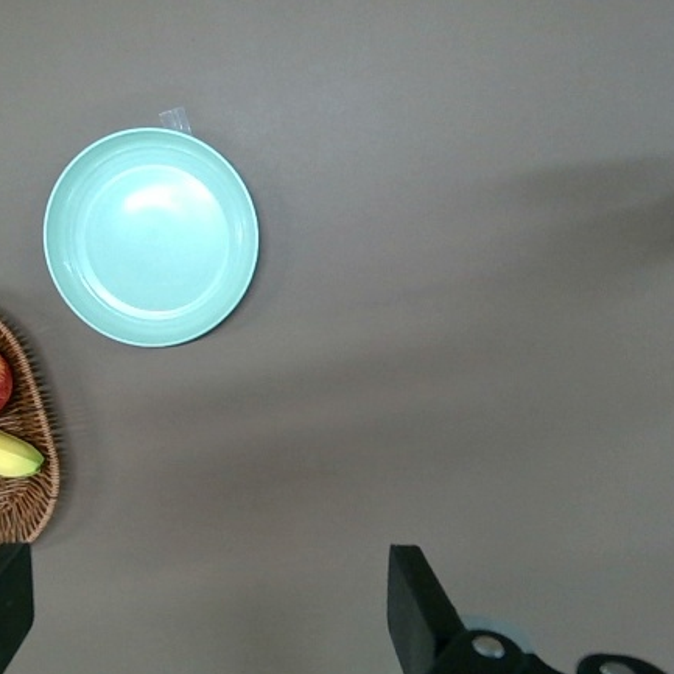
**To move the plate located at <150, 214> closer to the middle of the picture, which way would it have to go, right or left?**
right

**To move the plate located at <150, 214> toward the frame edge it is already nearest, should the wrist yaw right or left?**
right

